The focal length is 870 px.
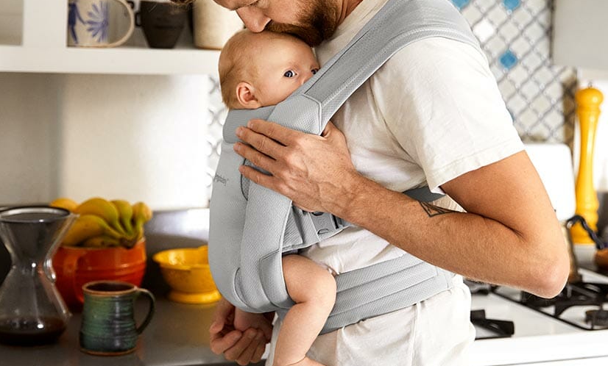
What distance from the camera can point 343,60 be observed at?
125 cm

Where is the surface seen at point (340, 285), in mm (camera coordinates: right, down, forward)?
(57, 159, 1359)

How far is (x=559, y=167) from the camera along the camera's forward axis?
2.70 meters

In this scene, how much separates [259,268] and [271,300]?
0.21 feet

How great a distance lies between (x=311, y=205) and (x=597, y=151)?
1.83m

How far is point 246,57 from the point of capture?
53.7 inches

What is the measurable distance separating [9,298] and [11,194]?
19.9 inches

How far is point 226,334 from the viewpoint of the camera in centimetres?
160

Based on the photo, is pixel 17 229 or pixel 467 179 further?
pixel 17 229

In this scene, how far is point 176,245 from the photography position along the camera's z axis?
2368 mm

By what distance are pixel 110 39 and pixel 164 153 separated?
0.35m

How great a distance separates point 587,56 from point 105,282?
1564mm

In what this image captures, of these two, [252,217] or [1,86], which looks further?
[1,86]

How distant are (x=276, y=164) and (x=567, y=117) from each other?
1.77 m

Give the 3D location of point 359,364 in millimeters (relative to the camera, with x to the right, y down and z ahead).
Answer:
(86, 281, 1350)

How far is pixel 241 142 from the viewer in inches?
53.3

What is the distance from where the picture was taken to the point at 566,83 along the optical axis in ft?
9.14

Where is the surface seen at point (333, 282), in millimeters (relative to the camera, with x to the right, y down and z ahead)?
(46, 153, 1344)

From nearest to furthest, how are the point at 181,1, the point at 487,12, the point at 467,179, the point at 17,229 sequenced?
1. the point at 467,179
2. the point at 181,1
3. the point at 17,229
4. the point at 487,12

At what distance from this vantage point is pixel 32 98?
7.44 ft

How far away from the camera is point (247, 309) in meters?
1.44

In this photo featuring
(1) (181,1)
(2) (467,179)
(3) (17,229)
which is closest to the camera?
(2) (467,179)

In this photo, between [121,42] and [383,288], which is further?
[121,42]
